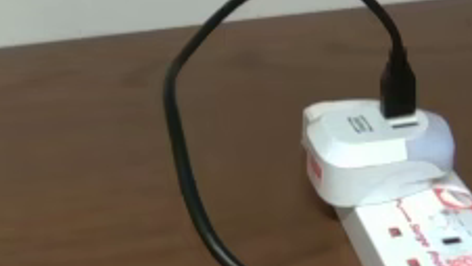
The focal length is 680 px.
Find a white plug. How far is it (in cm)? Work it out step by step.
Pixel: (379, 158)
Opposite edges: (308, 153), (452, 153)
Size in the image = 452 - 308 = 144 px
Actual size ≈ 7.1 cm
Distance = focal length × actual size / size in the image = 680 × 7.1 / 144 = 33.5 cm
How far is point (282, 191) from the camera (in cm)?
39.7
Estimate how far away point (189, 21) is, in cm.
61.8
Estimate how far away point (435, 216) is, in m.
0.324
